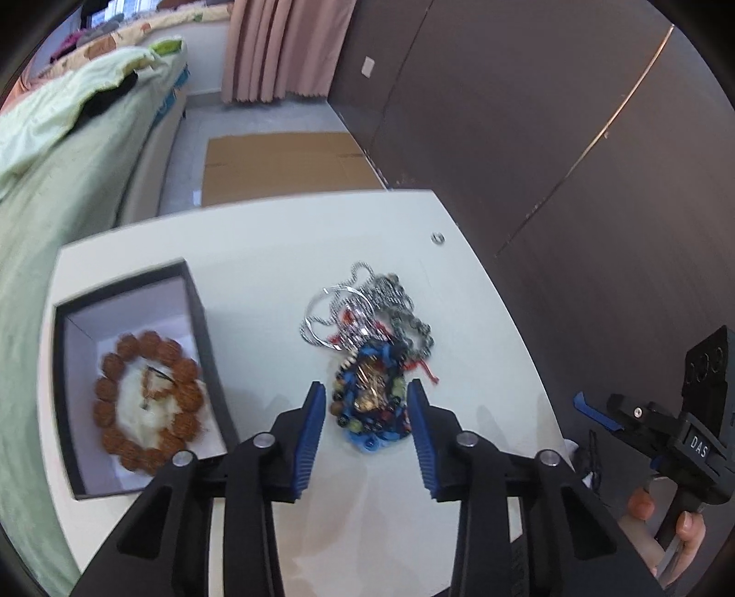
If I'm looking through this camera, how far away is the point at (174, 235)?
about 0.199 metres
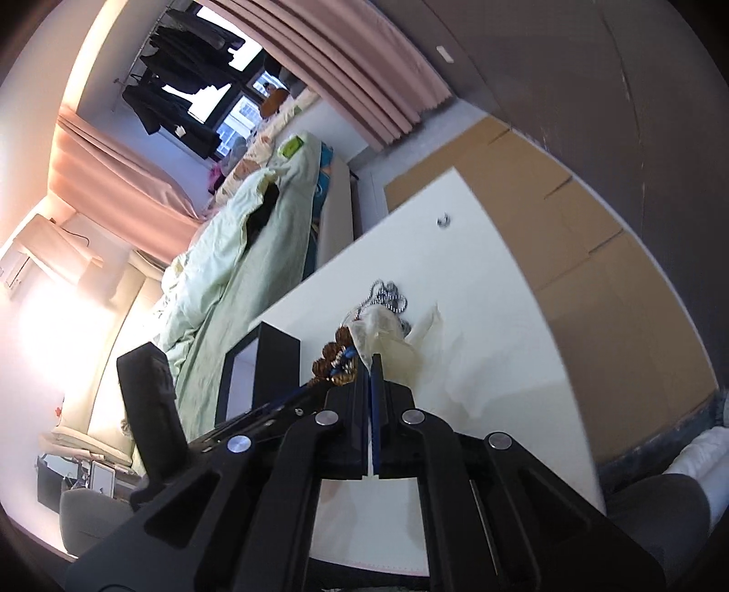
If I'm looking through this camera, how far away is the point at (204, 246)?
about 1.260 metres
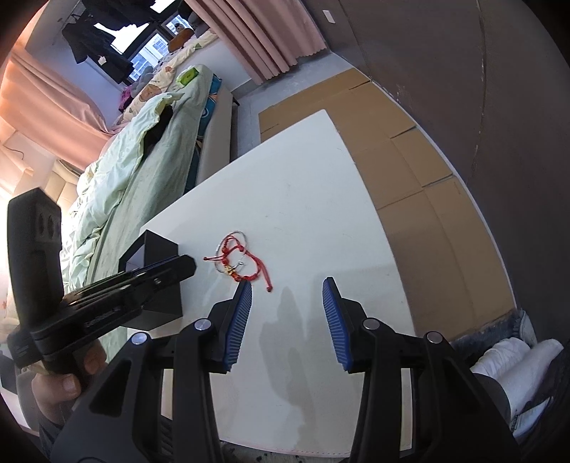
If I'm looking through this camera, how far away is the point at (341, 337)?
about 0.076 metres
